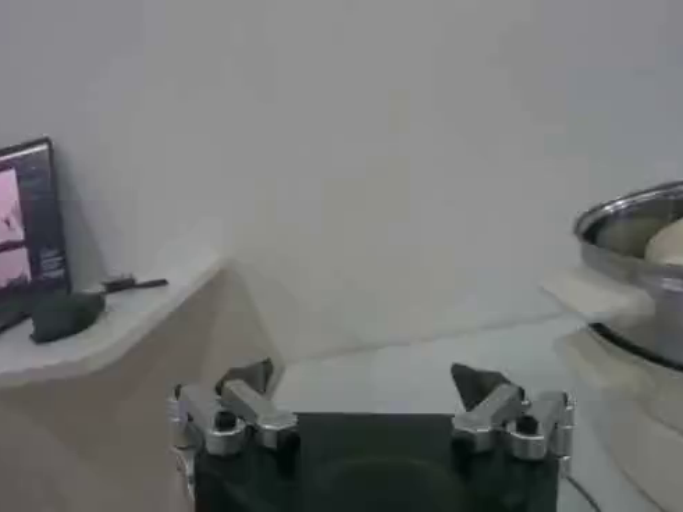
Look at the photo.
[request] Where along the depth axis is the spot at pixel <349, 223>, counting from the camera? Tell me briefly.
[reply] The spot at pixel <349, 223> sits 28.4 inches from the camera.
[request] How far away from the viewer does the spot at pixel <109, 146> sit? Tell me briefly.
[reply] The depth of the spot at pixel <109, 146> is 29.2 inches.
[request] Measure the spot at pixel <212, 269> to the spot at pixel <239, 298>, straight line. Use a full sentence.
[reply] In the real scene, the spot at pixel <212, 269> and the spot at pixel <239, 298> are separated by 4.1 inches, point to point.
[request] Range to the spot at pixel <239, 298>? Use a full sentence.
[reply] The spot at pixel <239, 298> has a depth from the camera of 30.7 inches.
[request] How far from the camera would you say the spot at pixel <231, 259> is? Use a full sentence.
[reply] The spot at pixel <231, 259> has a depth from the camera of 30.1 inches.
